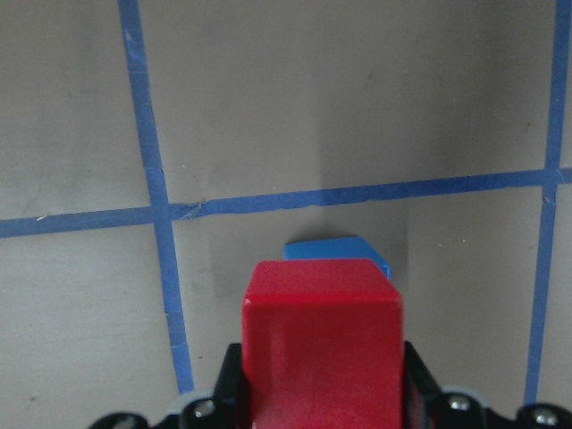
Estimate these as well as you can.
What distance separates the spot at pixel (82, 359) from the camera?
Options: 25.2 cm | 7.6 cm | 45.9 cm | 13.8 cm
25.2 cm
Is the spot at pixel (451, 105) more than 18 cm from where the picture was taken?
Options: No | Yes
Yes
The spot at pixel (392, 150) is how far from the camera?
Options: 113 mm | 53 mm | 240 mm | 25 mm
240 mm
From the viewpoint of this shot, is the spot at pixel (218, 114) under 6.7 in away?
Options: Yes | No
No
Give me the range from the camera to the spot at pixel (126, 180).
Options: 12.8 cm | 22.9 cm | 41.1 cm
22.9 cm
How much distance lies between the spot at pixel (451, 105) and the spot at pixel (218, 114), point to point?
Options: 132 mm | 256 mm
132 mm
